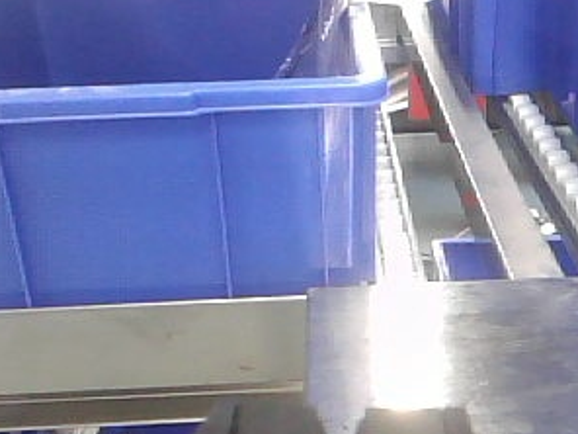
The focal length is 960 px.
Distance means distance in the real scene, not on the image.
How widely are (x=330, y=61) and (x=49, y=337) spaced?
33.3cm

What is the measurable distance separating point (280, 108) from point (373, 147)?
0.078 m

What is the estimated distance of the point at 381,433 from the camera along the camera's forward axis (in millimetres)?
110

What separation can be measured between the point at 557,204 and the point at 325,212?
31.9cm

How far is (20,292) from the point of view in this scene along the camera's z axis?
2.155 feet

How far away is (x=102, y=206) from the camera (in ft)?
2.049

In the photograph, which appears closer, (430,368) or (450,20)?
(430,368)

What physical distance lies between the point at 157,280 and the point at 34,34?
45.5 centimetres

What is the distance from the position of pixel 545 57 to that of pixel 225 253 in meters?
0.567

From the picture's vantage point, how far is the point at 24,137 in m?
0.601

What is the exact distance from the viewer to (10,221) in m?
0.630

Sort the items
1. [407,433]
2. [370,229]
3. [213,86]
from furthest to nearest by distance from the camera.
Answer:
[370,229], [213,86], [407,433]

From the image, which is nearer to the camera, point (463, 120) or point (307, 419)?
point (307, 419)

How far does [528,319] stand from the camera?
56.1 centimetres

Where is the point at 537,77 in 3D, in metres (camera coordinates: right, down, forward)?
(0.275, -0.154, 1.071)

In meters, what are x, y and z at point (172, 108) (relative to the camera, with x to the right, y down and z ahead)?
(-0.069, -0.065, 0.583)

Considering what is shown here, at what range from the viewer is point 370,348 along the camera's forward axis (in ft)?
1.751

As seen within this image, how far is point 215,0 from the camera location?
1014 millimetres

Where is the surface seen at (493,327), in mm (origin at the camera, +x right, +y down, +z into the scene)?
(118, 64, 554)

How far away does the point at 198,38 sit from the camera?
102.6 centimetres

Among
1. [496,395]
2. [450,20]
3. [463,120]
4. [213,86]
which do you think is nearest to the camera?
[496,395]

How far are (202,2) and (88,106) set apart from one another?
1.517 feet

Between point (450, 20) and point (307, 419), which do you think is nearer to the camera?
point (307, 419)
